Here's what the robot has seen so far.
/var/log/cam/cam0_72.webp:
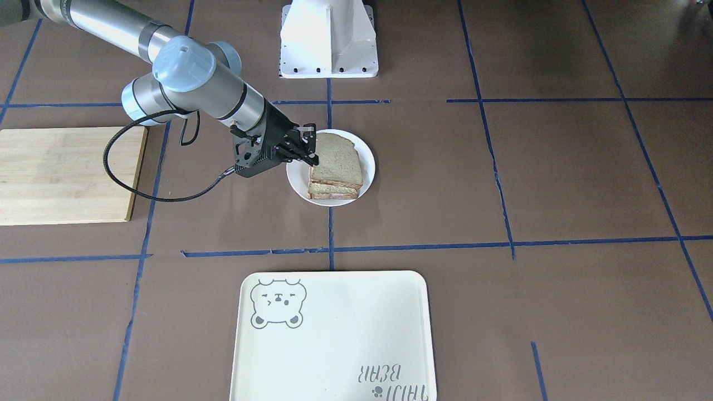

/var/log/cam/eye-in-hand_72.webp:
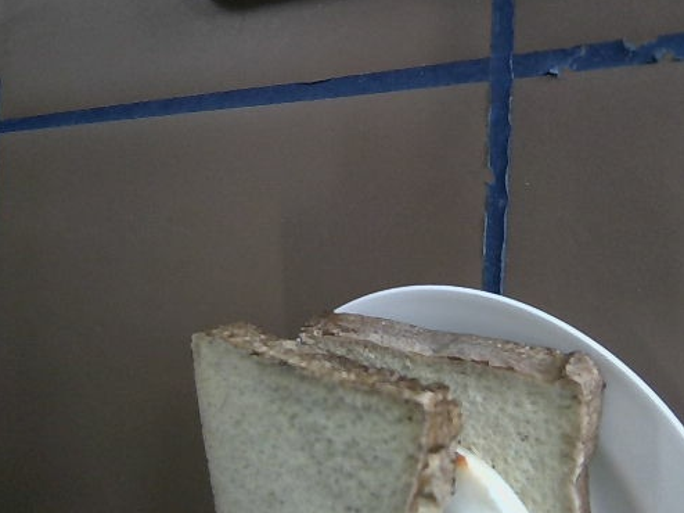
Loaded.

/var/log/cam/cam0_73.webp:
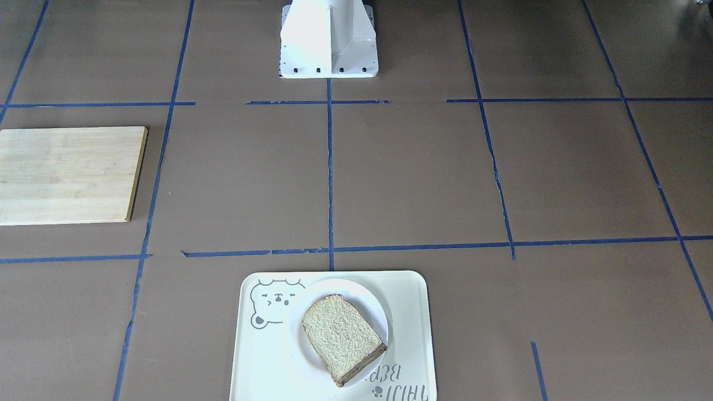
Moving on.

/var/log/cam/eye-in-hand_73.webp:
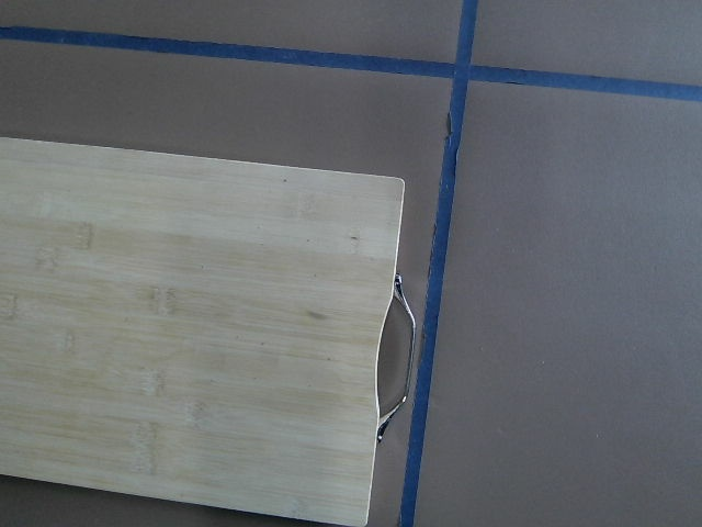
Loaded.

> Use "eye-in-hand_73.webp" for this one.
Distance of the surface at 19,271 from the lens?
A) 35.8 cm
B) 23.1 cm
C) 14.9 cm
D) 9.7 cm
A) 35.8 cm
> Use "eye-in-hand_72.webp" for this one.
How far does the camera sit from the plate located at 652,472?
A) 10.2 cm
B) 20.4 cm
B) 20.4 cm
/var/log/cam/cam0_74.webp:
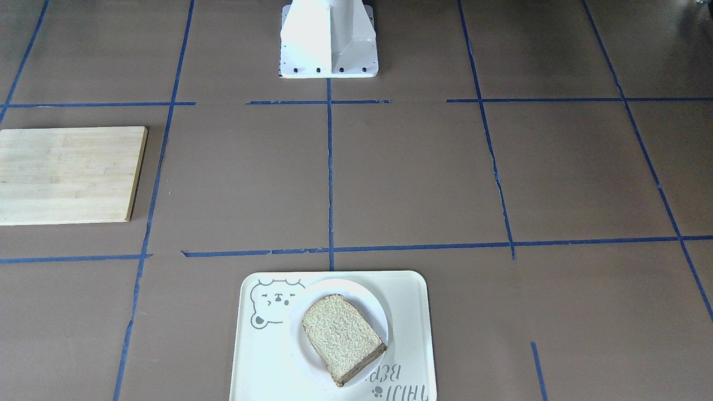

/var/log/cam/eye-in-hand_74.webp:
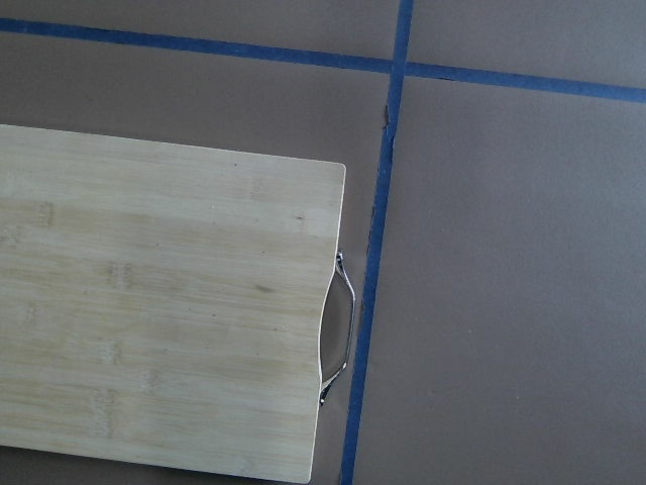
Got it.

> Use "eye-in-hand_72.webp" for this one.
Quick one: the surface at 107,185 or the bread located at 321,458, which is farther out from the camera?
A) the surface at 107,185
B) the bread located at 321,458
A) the surface at 107,185
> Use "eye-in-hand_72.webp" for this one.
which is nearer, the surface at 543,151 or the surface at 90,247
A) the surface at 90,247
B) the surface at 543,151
B) the surface at 543,151
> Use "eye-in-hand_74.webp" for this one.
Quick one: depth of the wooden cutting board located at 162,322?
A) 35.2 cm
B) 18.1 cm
A) 35.2 cm
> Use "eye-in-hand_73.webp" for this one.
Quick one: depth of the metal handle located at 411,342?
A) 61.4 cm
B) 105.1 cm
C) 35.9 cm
C) 35.9 cm
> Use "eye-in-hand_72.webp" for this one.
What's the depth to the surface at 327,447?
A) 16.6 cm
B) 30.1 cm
A) 16.6 cm
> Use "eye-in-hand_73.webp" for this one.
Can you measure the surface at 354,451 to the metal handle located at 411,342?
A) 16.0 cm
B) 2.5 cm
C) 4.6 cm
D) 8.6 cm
D) 8.6 cm
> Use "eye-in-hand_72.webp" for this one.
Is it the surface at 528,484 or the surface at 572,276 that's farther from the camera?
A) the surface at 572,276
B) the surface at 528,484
A) the surface at 572,276
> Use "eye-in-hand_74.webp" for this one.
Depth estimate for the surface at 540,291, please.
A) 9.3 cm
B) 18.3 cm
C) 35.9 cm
C) 35.9 cm
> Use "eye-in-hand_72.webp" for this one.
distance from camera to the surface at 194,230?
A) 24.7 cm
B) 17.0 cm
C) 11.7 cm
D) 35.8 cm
D) 35.8 cm
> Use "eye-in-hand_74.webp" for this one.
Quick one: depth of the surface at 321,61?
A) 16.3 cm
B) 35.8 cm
B) 35.8 cm
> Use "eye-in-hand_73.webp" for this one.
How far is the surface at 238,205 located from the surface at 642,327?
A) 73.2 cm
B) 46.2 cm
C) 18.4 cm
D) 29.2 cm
D) 29.2 cm
